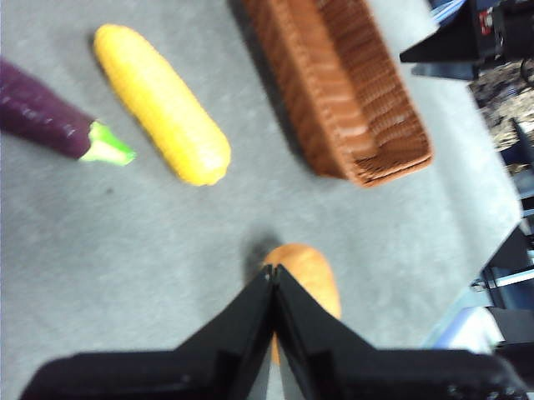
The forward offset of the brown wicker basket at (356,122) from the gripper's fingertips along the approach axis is fifteen inches.
